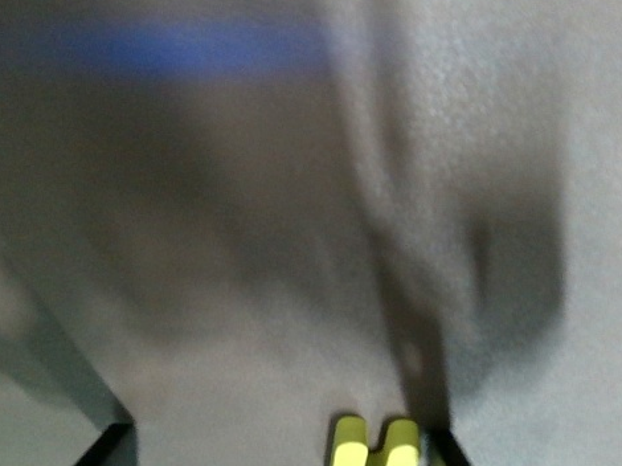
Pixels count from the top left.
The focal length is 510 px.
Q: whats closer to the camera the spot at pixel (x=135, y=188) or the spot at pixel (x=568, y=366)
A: the spot at pixel (x=135, y=188)
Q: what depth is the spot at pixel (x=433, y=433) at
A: about 0.14 meters
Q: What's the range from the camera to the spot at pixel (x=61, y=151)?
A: about 0.09 meters
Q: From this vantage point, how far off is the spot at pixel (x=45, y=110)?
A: about 0.09 meters
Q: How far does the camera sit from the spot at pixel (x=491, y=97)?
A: about 0.09 meters
